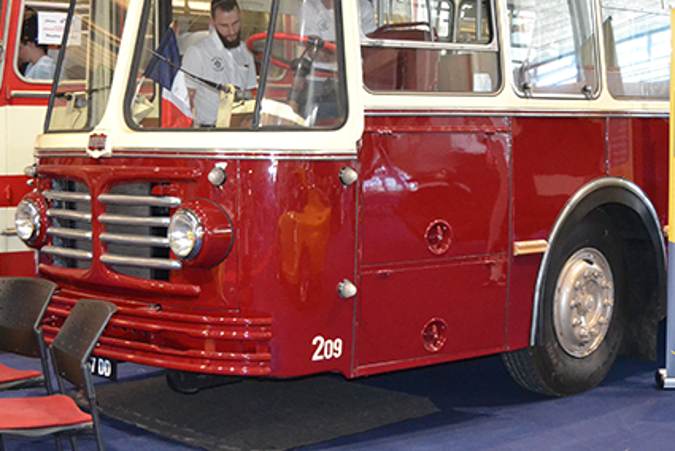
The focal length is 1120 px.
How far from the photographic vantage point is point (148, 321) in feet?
17.1

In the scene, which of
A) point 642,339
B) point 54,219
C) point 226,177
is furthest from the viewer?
point 642,339

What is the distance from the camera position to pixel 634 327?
699 cm

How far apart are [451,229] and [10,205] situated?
11.3 feet

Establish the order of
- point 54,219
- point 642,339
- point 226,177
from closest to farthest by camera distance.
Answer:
point 226,177
point 54,219
point 642,339

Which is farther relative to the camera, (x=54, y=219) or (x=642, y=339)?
(x=642, y=339)

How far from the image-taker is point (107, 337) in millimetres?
5417

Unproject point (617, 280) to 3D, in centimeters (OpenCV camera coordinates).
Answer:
(166, 32, 666)

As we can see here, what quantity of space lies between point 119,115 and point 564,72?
2405 mm

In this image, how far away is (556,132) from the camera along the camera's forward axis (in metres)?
5.95

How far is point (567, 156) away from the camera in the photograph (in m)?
6.03

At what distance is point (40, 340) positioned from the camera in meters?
4.97

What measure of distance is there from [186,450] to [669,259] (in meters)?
2.94

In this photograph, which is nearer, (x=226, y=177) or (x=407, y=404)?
(x=226, y=177)

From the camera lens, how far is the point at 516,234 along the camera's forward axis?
5780mm

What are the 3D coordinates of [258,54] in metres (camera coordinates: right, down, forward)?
(-0.37, -0.79, 5.09)

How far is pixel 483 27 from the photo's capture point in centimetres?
560

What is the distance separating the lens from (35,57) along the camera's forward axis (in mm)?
7609

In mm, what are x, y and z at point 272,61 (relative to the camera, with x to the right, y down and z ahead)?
(-294, -744, 5009)

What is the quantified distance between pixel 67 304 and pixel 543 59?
2.79 m

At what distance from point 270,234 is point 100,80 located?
1459 mm

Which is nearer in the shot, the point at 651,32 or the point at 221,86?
the point at 221,86

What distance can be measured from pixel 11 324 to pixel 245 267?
3.57ft
